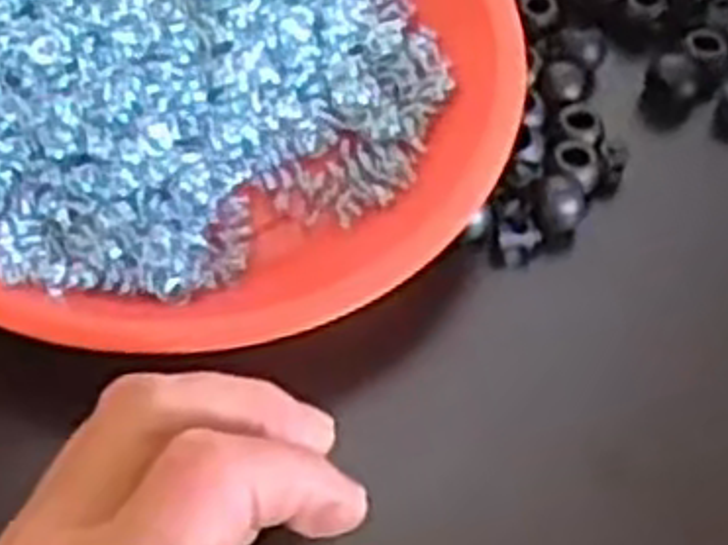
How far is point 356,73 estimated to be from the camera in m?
0.40

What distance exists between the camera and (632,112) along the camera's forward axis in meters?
0.43

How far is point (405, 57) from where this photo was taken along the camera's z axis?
0.40 m

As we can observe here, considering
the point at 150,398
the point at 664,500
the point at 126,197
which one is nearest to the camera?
the point at 150,398

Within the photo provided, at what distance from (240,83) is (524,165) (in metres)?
0.08

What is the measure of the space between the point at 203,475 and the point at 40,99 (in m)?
0.16

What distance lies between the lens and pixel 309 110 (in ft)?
1.29

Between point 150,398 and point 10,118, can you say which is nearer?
point 150,398

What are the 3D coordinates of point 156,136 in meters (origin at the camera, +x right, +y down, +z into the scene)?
(-0.058, -0.038, 0.376)

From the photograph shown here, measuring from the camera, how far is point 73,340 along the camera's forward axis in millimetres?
340

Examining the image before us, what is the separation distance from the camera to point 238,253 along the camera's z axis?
0.37 metres

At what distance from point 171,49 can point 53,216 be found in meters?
0.07

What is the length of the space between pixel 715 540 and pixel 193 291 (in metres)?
0.17

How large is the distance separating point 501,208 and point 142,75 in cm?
10.8

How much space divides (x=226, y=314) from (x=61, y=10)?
11.2 cm

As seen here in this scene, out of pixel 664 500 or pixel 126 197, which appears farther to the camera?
pixel 664 500

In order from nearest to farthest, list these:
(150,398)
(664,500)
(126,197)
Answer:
(150,398) → (126,197) → (664,500)

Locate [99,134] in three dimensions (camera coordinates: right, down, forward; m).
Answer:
(-0.074, -0.038, 0.374)

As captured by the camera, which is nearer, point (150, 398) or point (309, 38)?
point (150, 398)

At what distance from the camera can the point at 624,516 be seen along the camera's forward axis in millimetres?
401

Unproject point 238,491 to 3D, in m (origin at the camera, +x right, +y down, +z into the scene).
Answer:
(-0.024, 0.042, 0.262)

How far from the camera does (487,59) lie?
39.1cm

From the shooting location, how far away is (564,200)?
382mm
